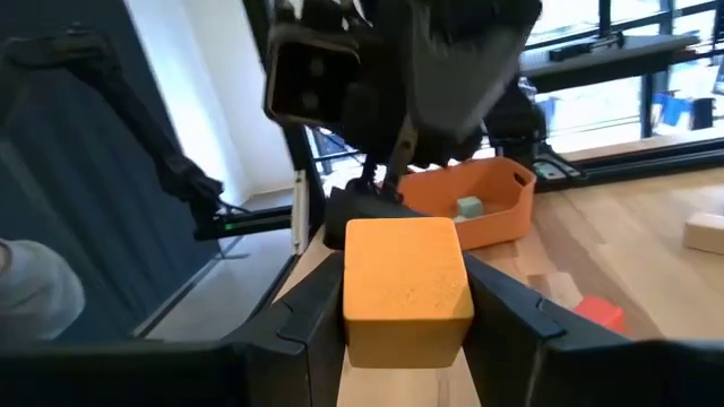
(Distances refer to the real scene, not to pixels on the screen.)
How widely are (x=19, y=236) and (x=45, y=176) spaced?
289 millimetres

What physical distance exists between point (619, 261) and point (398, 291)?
0.413 meters

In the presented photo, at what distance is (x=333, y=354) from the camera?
0.080 m

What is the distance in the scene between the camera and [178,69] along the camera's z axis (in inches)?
99.82

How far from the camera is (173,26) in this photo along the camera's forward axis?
253.1cm

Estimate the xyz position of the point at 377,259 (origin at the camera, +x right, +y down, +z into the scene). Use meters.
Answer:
(0.002, 0.013, 0.089)

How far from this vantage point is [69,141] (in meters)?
1.788

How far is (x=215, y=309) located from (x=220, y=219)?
5.356 ft

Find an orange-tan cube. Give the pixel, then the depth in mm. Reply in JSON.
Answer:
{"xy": [408, 287], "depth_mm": 84}

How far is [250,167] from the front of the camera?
127.19 inches

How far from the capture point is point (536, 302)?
73mm

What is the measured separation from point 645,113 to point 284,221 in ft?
7.879

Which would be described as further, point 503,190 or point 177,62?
point 177,62

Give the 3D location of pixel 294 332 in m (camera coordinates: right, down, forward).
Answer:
(-0.013, 0.022, 0.062)

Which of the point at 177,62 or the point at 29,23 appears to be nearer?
the point at 29,23

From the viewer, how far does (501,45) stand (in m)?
0.122

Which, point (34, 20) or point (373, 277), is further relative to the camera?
point (34, 20)

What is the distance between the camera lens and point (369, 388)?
1.049 feet
